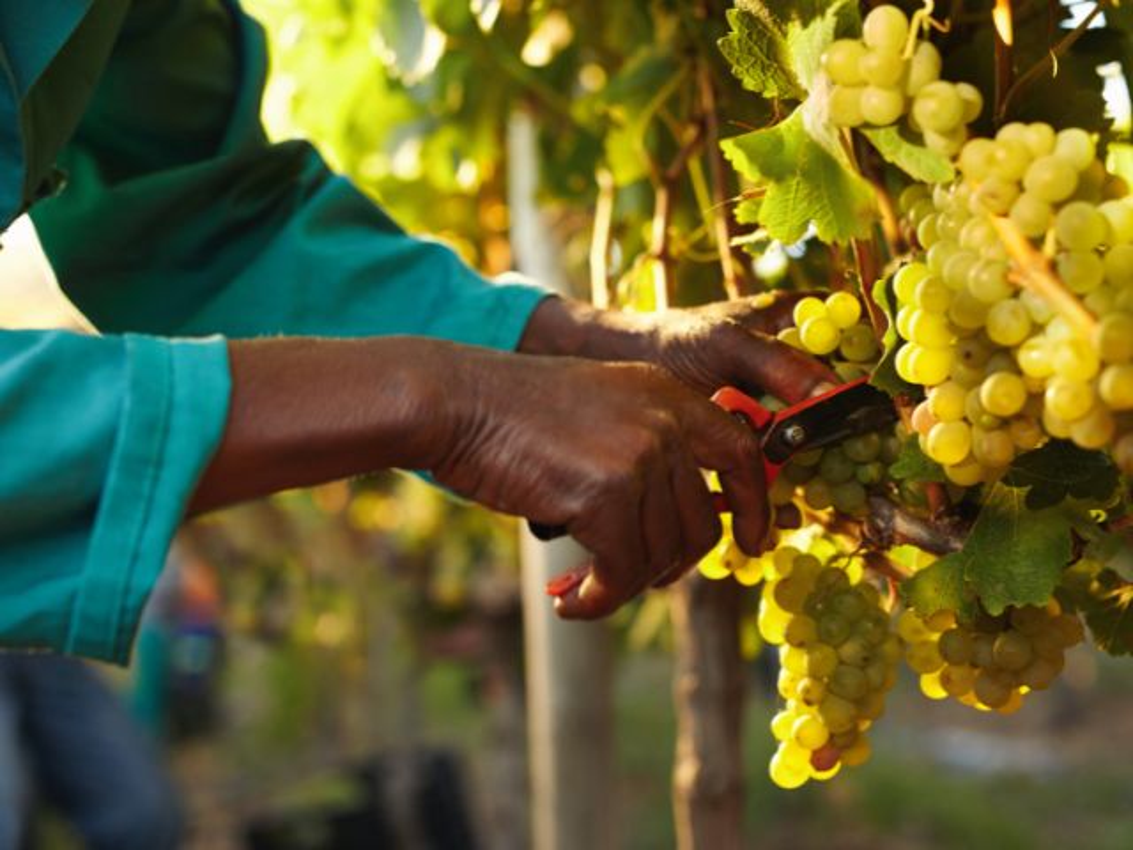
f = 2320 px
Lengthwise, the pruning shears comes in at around 20 cm.
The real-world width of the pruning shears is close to 5 cm.
